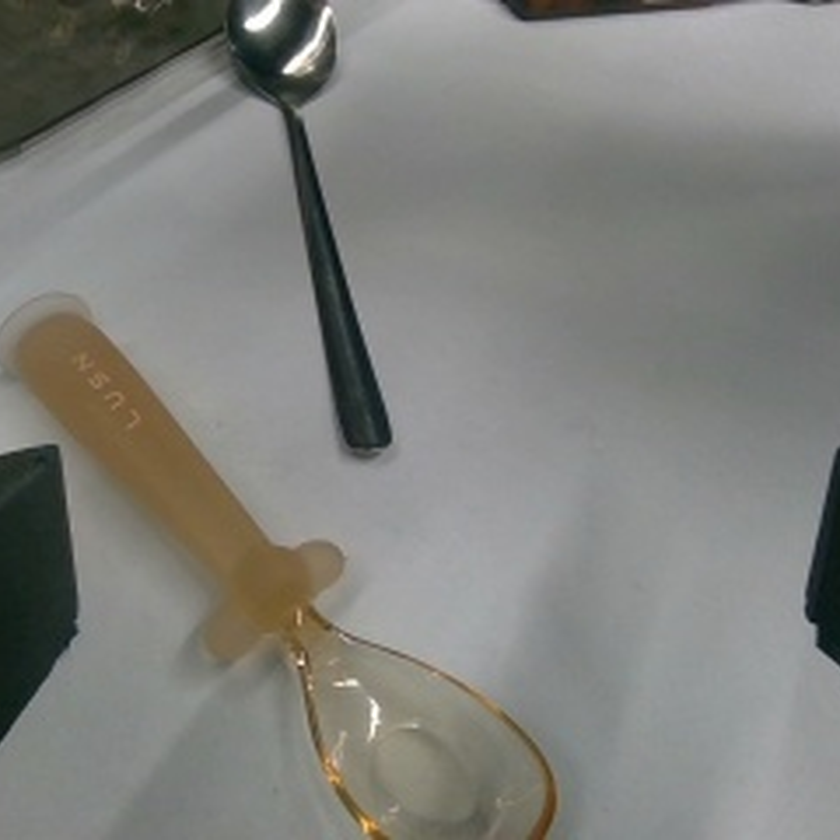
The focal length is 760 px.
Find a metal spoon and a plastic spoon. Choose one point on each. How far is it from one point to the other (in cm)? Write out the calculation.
Metal spoon: pixel (274, 43), depth ≈ 23.3 cm
Plastic spoon: pixel (435, 768), depth ≈ 12.4 cm
Offset across the image ≈ 17.8 cm
Depth offset = 23.3 − 12.4 = 10.9 cm
Distance = √(offset across the image² + depth offset²) = √(17.8² + 10.9²) = 20.9 cm
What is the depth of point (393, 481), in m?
0.158
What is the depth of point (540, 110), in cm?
25.7
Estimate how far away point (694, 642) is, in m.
0.144
